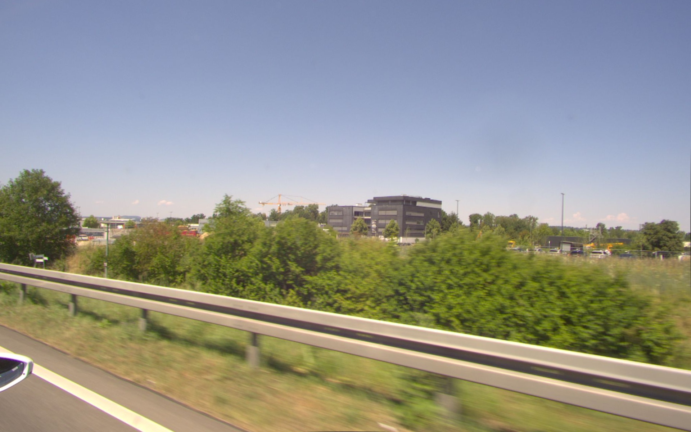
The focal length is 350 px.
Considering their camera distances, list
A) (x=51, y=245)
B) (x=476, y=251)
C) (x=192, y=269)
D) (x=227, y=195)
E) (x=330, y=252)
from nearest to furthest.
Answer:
(x=476, y=251) → (x=330, y=252) → (x=227, y=195) → (x=192, y=269) → (x=51, y=245)

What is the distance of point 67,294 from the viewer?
6556mm

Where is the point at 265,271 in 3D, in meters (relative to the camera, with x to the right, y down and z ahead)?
(-4.03, 2.36, 17.69)

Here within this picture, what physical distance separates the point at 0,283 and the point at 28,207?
2900 centimetres

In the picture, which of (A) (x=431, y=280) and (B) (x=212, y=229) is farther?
(B) (x=212, y=229)

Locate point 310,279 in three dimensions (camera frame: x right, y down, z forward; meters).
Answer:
(-1.63, 2.50, 16.20)

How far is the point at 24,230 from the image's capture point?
96.6 feet

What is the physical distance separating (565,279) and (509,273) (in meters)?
1.65

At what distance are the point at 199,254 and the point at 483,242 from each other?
15.6 m

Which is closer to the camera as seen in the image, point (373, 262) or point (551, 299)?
point (551, 299)

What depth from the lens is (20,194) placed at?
99.0 feet

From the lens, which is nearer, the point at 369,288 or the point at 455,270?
the point at 455,270

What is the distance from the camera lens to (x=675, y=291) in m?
17.0

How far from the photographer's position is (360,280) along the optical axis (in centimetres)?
1541

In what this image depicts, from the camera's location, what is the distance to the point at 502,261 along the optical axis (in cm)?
1276

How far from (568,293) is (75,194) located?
38536 mm

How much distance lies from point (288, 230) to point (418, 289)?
653cm

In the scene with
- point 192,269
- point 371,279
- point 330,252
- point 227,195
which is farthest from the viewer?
point 192,269

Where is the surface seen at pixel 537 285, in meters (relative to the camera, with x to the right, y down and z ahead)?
(6.18, 1.95, 11.43)

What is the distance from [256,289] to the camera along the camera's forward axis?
18.1 meters

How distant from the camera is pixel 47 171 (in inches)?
1236

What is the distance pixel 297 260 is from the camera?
16.8m

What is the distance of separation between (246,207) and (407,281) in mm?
10805
